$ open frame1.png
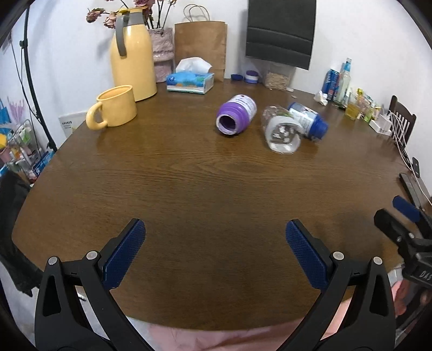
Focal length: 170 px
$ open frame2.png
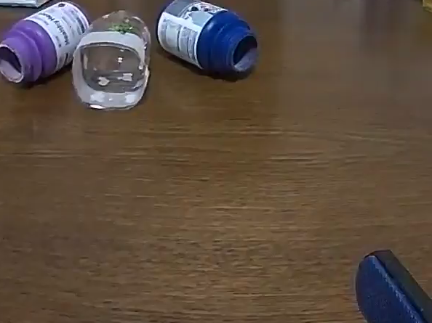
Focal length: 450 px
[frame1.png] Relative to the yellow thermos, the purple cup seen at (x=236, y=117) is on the right in the image.
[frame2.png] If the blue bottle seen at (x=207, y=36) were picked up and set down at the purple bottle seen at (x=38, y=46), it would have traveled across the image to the left.
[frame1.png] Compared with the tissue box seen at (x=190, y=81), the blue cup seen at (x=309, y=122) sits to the right in the photo.
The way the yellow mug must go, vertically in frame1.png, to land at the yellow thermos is up.
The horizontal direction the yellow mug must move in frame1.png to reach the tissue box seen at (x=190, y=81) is right.
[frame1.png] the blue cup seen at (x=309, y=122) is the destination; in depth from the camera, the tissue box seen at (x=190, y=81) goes closer
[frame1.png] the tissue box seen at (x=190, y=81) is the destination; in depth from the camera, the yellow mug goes farther
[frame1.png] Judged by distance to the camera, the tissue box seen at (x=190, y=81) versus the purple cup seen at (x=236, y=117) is farther.
